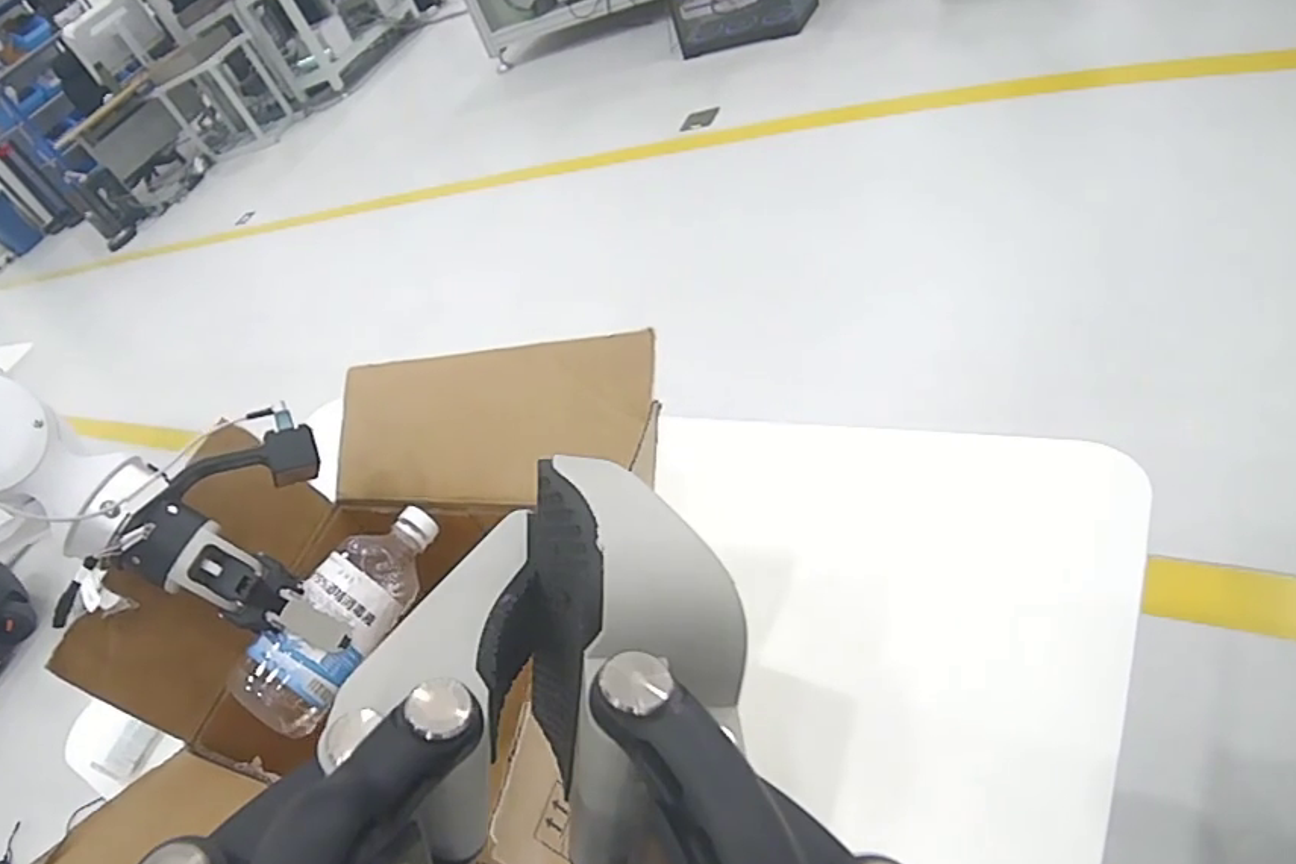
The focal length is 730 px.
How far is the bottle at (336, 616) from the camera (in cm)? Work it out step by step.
True span ≈ 17.4 cm
Opposite edges: (259, 717), (419, 509)
Span in pixels = √((419 - 259)² + (717 - 509)²) = 262 px
Distance = focal length · true span / span in pixels = 730 · 17.4 / 262 = 48.5 cm
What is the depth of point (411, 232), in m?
2.94
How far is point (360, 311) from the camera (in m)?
2.70
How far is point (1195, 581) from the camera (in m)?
1.01
